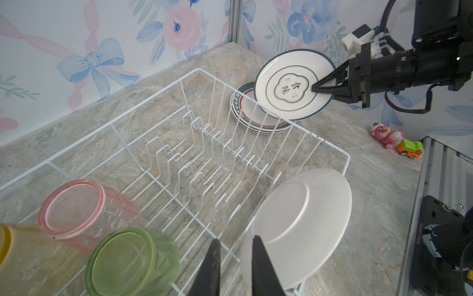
Input: how far away is the pink translucent tumbler from the gripper's fingertips in x, y and z? use cm and camera axes x right, y down, z forward, measuring from the fingertips.
Output: (-16.7, 1.2, 9.6)
